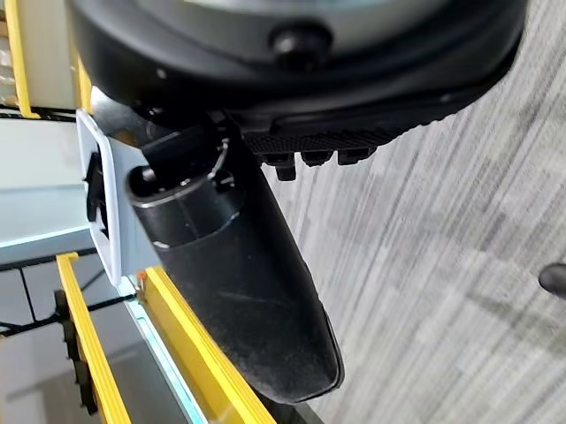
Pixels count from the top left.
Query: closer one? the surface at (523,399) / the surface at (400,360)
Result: The surface at (523,399) is closer.
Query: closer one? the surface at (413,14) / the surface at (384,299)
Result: The surface at (413,14) is closer.
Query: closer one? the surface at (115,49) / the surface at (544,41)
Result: The surface at (115,49) is closer.
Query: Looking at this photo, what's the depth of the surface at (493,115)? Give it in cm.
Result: Estimated at 47.6cm.
